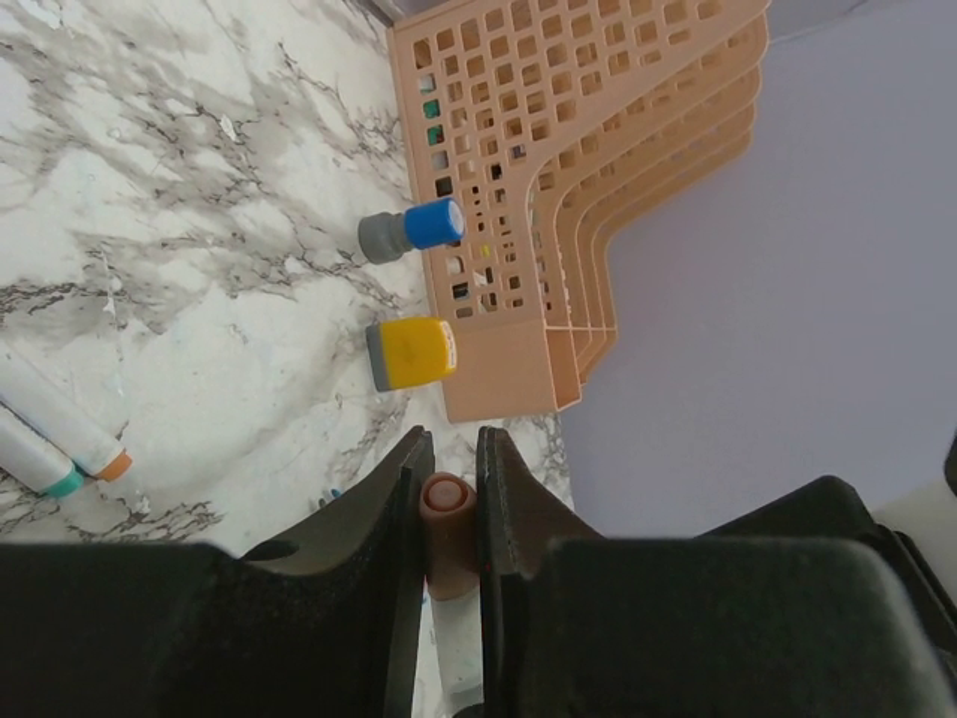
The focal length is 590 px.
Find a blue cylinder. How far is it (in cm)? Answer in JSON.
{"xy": [437, 223], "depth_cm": 36.3}
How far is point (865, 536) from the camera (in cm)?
16.3
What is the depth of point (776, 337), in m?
0.681
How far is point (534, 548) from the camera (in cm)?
7.4
